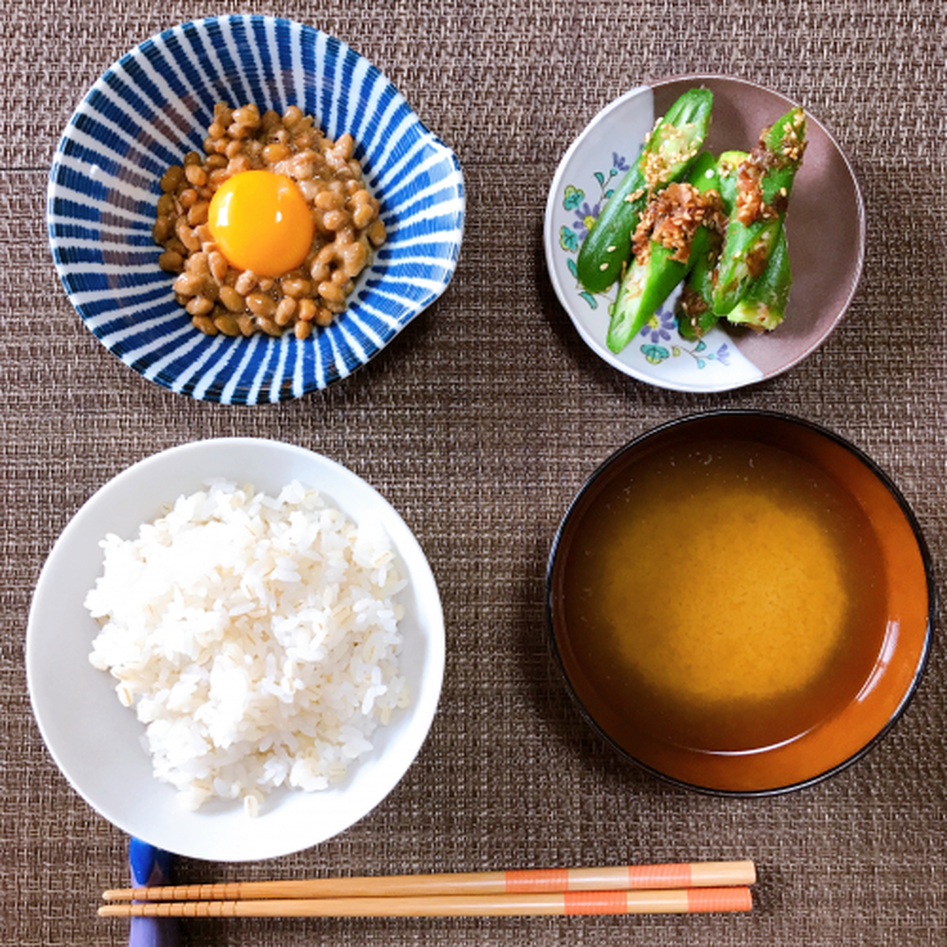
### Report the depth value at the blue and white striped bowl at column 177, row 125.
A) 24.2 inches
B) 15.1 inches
B

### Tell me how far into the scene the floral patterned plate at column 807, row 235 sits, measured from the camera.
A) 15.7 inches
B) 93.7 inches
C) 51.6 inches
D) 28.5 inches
A

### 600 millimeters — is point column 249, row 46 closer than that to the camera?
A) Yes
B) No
A

